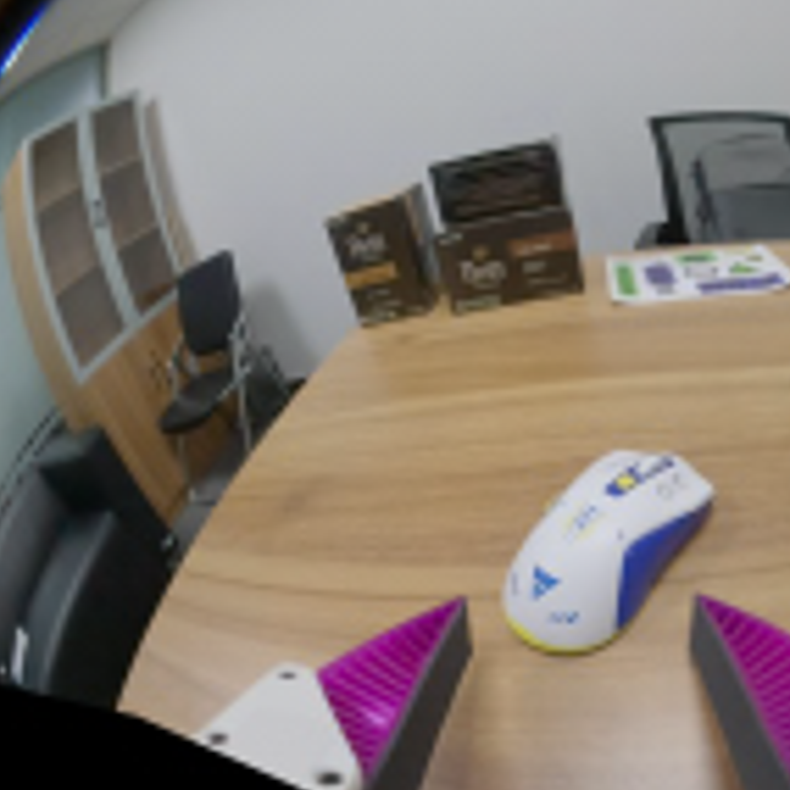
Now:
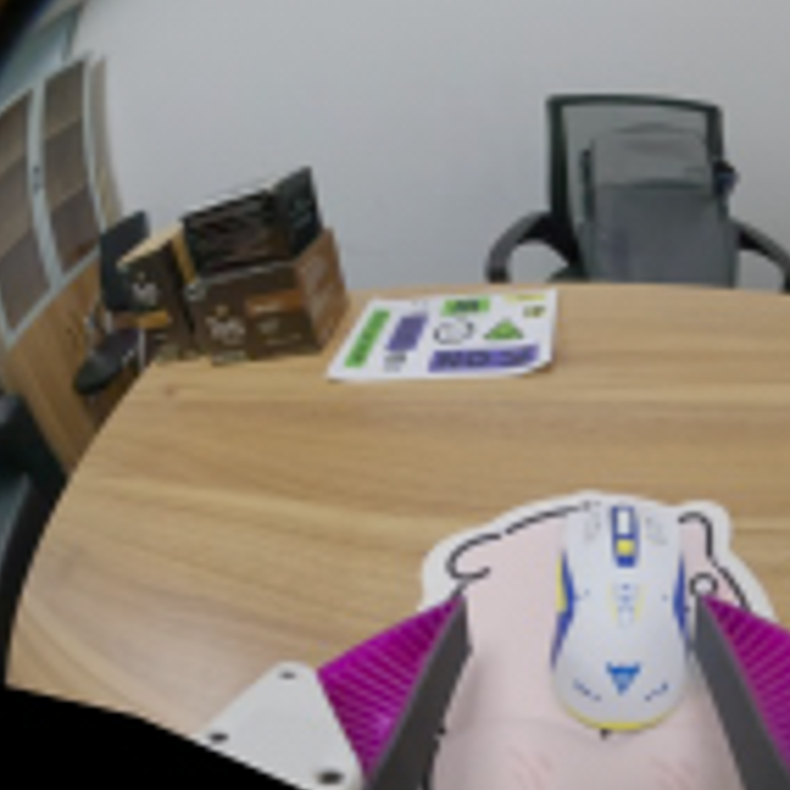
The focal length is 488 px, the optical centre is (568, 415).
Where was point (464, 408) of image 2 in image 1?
[749, 309]
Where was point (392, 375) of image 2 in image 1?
[669, 297]
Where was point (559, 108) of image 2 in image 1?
[659, 127]
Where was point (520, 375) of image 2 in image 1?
[775, 291]
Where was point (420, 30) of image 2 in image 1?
[505, 65]
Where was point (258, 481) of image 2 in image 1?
[591, 369]
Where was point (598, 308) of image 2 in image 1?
out of view
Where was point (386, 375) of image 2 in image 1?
[664, 298]
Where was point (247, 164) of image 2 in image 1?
[339, 202]
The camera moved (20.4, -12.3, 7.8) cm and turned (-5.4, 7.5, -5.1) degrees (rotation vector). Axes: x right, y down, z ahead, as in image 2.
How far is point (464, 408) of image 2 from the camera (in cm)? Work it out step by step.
In image 1: (749, 309)
Lens distortion: too large to triangulate
Estimated depth: about 36.5 cm
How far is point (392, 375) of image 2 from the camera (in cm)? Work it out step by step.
In image 1: (669, 297)
Lens distortion: too large to triangulate
Estimated depth: about 39.6 cm
